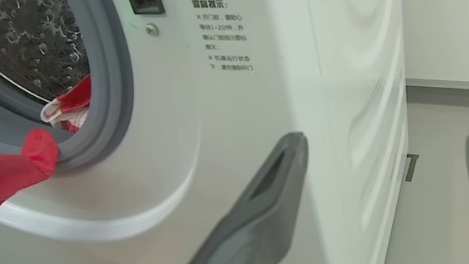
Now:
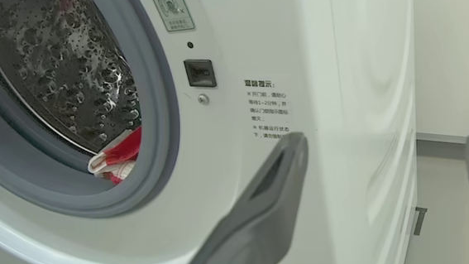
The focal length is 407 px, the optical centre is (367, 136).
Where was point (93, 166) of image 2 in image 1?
[46, 115]
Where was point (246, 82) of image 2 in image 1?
[195, 3]
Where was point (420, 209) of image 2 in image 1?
[411, 156]
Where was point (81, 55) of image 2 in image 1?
[38, 2]
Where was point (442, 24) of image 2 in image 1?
out of view
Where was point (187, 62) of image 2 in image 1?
out of view
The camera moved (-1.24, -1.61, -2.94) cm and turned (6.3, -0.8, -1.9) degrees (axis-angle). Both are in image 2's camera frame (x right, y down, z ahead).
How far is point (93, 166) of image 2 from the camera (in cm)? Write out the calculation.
Same point in image 1: (46, 115)
Lens distortion: small
Corrected for the turn = (46, 115) rotated by (-6.3, 0.8, 1.9) degrees = (56, 149)
Parallax in x = 56 − 93 = -37 px
Pixels from centre = 56 − 367 = -311 px
Depth = (focal length × move right − pixels from centre × move ahead) / parallax = (407 × (-1.24) − (-311) × (-2.94)) / (-37) = (-504.68 − 914.34) / (-37) = -1419.02 / (-37) = 38.4 cm
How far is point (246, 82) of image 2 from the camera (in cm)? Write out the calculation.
Same point in image 1: (195, 3)
Lens distortion: small
Corrected for the turn = (195, 3) rotated by (-6.3, 0.8, 1.9) degrees = (210, 46)
Parallax in x = 210 − 246 = -36 px
Pixels from centre = 210 − 367 = -157 px
Depth = (focal length × move right − pixels from centre × move ahead) / parallax = (407 × (-1.24) − (-157) × (-2.94)) / (-36) = (-504.68 − 461.58) / (-36) = -966.26 / (-36) = 26.8 cm
